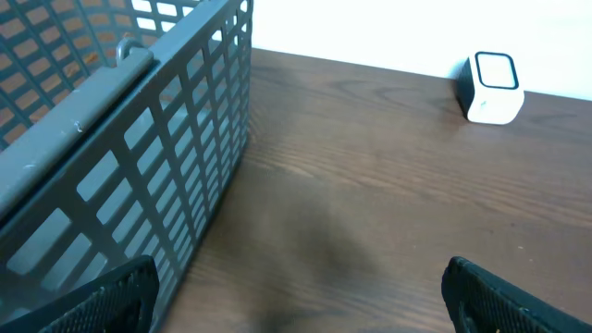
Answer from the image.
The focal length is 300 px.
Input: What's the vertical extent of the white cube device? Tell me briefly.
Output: It's 3.3 inches tall.
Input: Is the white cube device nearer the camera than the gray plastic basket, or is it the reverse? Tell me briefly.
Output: The gray plastic basket, I think.
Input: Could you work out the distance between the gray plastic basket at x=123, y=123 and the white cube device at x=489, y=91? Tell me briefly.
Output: ~22.7 inches
